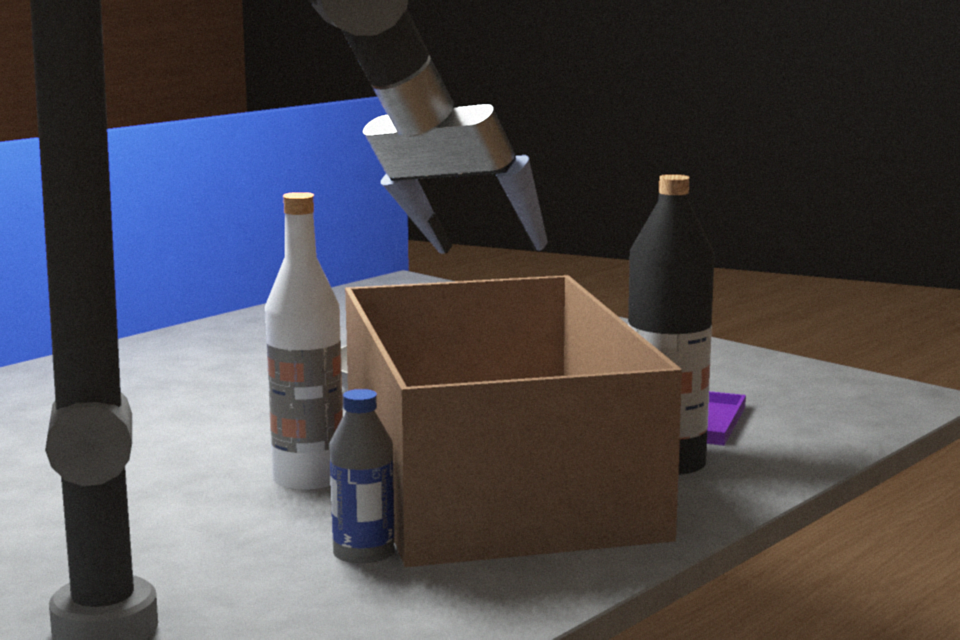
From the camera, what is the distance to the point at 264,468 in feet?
5.18

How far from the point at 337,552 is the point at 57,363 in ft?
1.13

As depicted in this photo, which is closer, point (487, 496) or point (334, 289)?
point (487, 496)

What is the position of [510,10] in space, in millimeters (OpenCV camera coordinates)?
(108, -1092, 5187)

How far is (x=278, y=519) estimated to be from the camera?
1445mm

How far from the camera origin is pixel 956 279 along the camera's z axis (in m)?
4.80

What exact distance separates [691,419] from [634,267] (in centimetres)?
17.2

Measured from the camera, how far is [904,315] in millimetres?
4493

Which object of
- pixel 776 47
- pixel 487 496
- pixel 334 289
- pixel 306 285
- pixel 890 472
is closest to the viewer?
pixel 487 496

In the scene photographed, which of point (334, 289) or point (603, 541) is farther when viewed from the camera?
point (334, 289)

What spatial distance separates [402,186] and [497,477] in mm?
299

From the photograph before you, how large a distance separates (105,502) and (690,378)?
0.64 m

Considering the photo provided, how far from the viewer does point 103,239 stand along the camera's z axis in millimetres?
1118

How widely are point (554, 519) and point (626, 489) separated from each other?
7.3 centimetres

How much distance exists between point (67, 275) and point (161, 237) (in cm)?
99.6

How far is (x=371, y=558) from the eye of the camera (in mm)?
1346

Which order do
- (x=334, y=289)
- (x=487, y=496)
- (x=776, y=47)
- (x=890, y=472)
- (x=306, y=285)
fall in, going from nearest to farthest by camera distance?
(x=487, y=496) < (x=306, y=285) < (x=890, y=472) < (x=334, y=289) < (x=776, y=47)

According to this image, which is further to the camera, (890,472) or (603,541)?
(890,472)

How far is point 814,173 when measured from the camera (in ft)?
16.07

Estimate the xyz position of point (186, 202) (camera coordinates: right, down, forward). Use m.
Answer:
(-0.422, -0.169, 2.117)

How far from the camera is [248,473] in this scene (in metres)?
1.56

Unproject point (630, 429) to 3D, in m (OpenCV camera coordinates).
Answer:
(0.138, 0.101, 1.350)

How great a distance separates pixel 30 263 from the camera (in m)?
1.95
